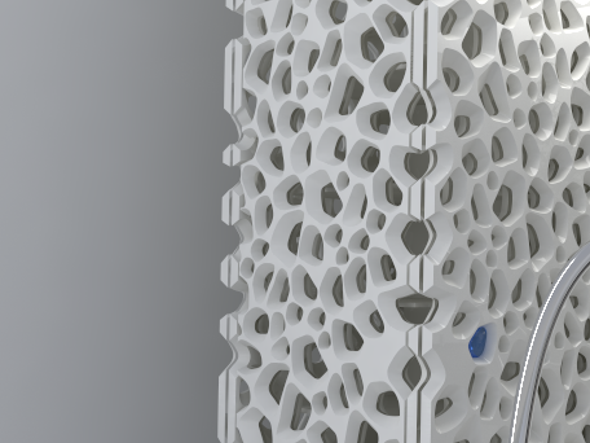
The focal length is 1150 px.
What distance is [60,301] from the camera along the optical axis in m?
5.82

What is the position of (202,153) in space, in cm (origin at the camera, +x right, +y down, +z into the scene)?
(-52, -38, 647)

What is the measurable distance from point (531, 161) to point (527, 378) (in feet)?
5.74

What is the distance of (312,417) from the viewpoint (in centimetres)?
475

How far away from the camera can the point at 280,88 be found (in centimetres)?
505

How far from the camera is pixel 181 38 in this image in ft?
21.0

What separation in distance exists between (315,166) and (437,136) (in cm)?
66

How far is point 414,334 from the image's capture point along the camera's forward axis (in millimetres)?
4369

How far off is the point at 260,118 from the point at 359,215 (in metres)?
0.73

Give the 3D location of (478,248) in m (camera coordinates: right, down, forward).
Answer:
(0.73, 0.11, 4.55)

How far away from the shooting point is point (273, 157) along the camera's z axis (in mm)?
5120

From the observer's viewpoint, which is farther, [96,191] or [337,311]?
[96,191]

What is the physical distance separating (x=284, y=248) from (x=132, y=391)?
1.59 metres

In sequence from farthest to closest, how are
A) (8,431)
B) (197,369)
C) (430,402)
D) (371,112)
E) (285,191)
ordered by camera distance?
(197,369), (8,431), (285,191), (371,112), (430,402)

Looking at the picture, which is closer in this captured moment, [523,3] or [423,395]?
[423,395]

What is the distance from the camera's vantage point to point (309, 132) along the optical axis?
4844mm

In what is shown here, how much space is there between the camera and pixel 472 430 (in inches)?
177

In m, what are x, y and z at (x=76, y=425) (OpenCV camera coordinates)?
(-1.11, 1.04, 5.87)

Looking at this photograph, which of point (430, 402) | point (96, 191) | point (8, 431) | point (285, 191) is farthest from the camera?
point (96, 191)

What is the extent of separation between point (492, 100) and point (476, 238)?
623 mm

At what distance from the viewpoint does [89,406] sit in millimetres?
5926

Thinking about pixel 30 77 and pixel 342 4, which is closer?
pixel 30 77

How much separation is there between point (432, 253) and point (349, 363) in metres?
0.60
